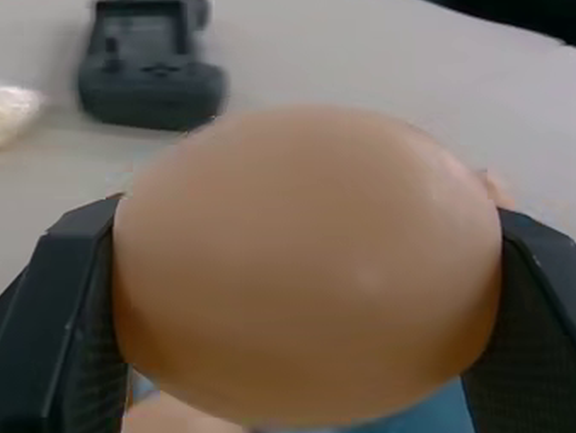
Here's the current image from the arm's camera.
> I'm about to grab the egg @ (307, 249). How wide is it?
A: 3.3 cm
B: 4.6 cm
B: 4.6 cm
